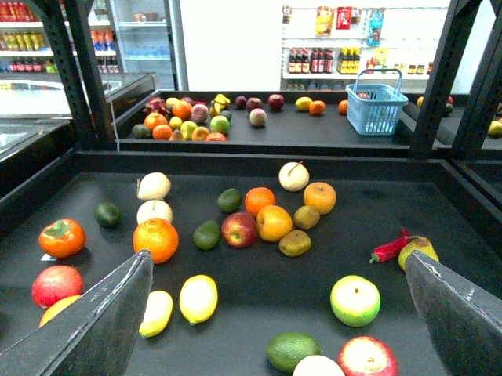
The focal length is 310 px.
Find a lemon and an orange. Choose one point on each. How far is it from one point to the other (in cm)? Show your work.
Lemon: pixel (199, 291), depth ≈ 54.3 cm
Orange: pixel (155, 235), depth ≈ 64.4 cm
Difference in the image plane ≈ 13.6 cm
Depth difference = 64.4 - 54.3 = 10.1 cm
Distance = sqrt(difference in the image plane^2 + depth difference^2) = sqrt(13.6^2 + 10.1^2) = 16.9 cm
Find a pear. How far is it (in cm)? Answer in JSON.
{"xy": [420, 243], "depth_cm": 62.4}
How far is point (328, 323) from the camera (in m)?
0.555
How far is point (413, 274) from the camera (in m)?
0.097
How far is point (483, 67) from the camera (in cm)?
90.4
